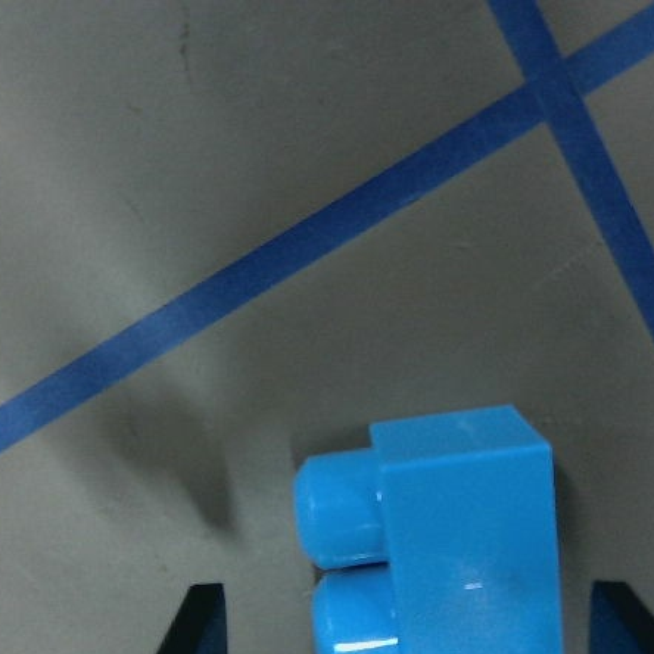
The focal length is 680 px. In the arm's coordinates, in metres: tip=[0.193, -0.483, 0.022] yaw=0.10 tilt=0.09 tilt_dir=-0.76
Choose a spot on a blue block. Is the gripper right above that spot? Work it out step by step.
Blue block: at (429, 523)
Spot straight below the gripper: (411, 601)
Offset right in the picture ~ 0.003 m
Offset up in the picture ~ 0.022 m
Picture right, in the arm's axes = (cos(yaw), sin(yaw)) = (cos(0.10), sin(0.10)) = (0.995, 0.100)
Picture up, in the arm's axes = (-sin(yaw), cos(yaw)) = (-0.100, 0.995)
Move = offset right * picture right + offset up * picture up = 0.003 * (0.995, 0.100) + 0.022 * (-0.100, 0.995) = (0.001, 0.022) m
Target = tip + move = (0.193, -0.483) + (0.001, 0.022) = (0.194, -0.461) m
Length of the move = sqrt(0.001**2 + 0.022**2) = 0.022 m
Lined up (within 0.02 m)? 0.022 >= 0.02, so no
